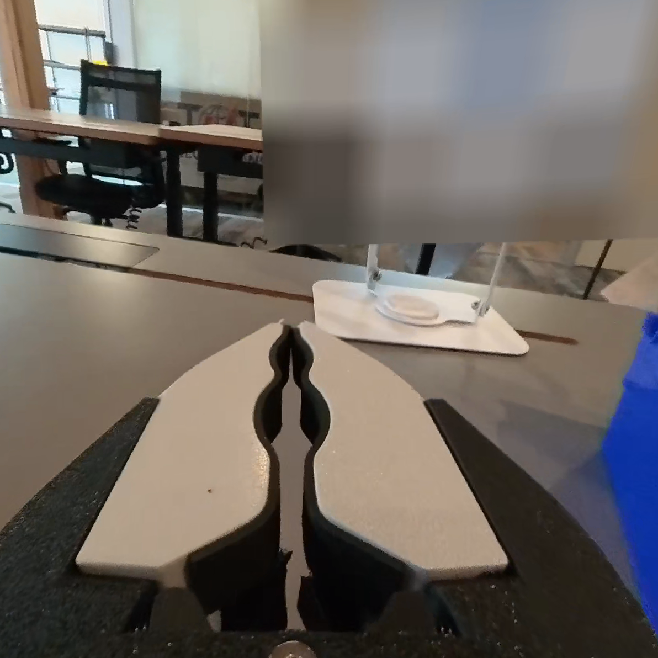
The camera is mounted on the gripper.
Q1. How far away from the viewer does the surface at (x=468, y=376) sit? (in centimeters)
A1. 42.0 cm.

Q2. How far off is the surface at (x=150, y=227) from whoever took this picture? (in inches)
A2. Roughly 131.7 in from the viewpoint.

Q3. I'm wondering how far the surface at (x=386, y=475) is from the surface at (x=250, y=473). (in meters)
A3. 0.023 m

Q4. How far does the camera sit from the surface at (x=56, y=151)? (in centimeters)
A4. Roughly 178.2 cm.

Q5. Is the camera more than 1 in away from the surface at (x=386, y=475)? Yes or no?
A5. yes

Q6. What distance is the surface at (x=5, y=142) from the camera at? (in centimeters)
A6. The depth is 179.6 cm.

